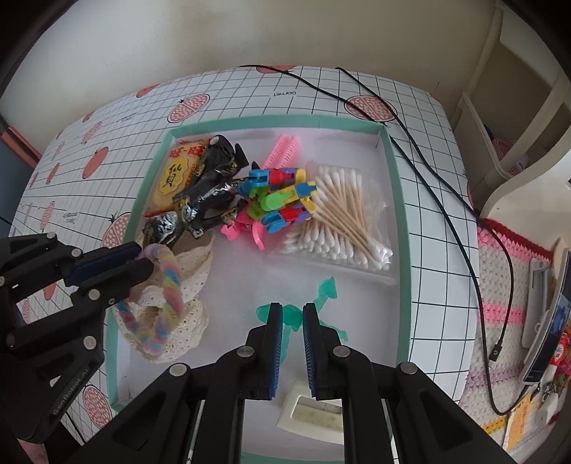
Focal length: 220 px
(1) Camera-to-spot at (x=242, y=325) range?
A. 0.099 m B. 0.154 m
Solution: B
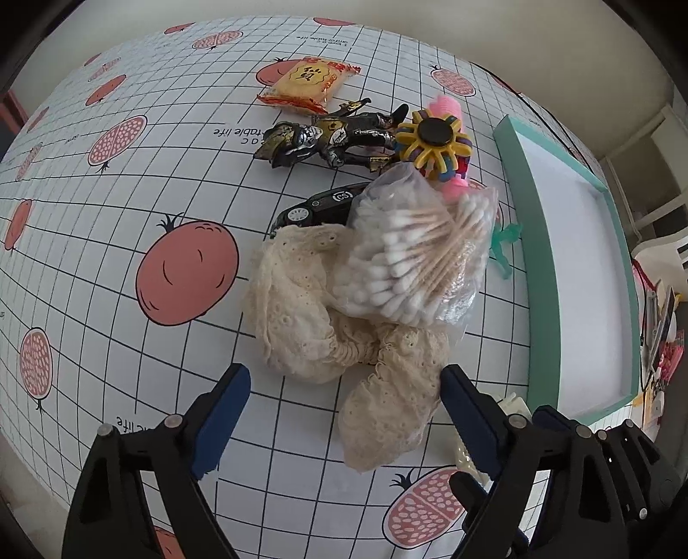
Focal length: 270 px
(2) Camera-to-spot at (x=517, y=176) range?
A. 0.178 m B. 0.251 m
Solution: A
